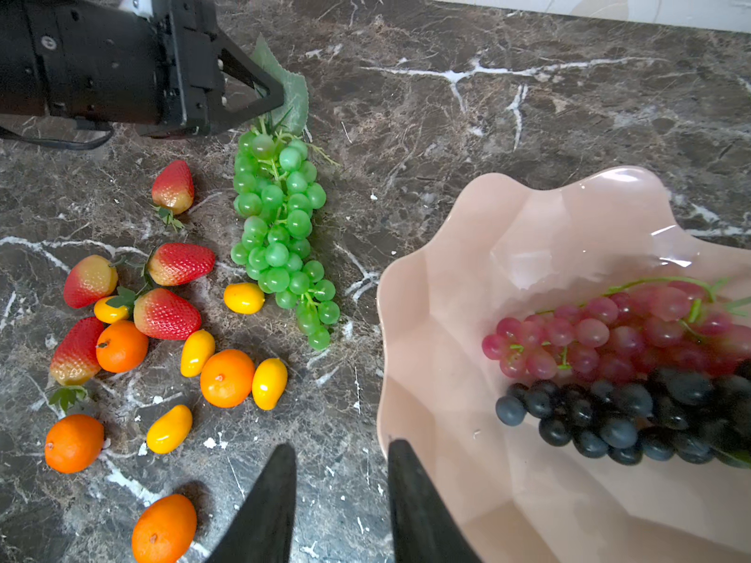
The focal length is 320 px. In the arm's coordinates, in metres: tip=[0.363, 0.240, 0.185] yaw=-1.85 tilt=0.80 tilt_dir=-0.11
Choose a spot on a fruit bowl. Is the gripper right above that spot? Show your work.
Fruit bowl: at (525, 251)
Where the gripper would land: (375, 414)
Gap right in the picture: about 0.123 m
Gap up in the picture: about 0.113 m
Picture right, in the arm's axes = (cos(yaw), sin(yaw)) = (cos(-1.85), sin(-1.85)) = (-0.276, -0.961)
Picture up, in the arm's axes = (-sin(yaw), cos(yaw)) = (0.961, -0.276)
Move = gap right * picture right + gap up * picture up = 0.123 * (-0.276, -0.961) + 0.113 * (0.961, -0.276) = (0.075, -0.149) m
New position = tip + move = (0.363, 0.240) + (0.075, -0.149) = (0.438, 0.091) m
Length of the move = sqrt(0.075^2 + (-0.149)^2) = 0.167 m
Lined up (within 0.02 m)? 0.167 >= 0.02, so no
